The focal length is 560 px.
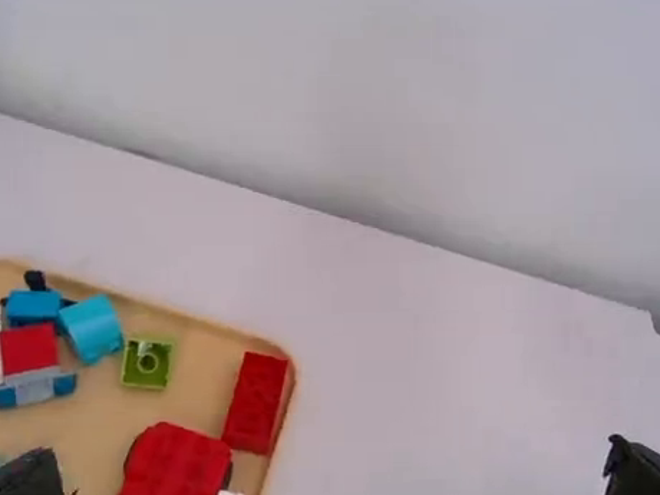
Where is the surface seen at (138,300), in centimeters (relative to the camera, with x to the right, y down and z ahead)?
(-14.5, 4.1, 42.4)

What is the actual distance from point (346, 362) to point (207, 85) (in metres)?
0.28

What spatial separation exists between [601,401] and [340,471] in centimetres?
23.9

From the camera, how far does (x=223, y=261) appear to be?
48.7cm

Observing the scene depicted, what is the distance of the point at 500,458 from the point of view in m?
0.40

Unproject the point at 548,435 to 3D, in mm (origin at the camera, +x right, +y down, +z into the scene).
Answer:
(170, 147, 427)

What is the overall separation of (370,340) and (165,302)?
0.550 ft

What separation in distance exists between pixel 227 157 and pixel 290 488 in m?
0.34

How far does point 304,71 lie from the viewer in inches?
19.50

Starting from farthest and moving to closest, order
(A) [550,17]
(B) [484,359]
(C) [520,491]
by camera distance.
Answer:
(B) [484,359]
(A) [550,17]
(C) [520,491]

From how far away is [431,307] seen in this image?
49.9cm

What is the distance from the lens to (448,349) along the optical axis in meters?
0.47

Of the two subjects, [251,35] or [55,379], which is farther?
[251,35]

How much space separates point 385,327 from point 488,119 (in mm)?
201

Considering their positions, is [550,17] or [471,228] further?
[471,228]

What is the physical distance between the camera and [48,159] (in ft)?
1.74

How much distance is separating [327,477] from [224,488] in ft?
0.24

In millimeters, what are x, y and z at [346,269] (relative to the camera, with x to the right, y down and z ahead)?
(15, 20, 510)

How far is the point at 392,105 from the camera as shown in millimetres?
498

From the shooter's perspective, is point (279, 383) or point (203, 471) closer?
point (203, 471)

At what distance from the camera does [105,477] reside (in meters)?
0.34

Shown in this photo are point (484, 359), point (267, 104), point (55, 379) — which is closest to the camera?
point (55, 379)

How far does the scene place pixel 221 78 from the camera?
1.694ft
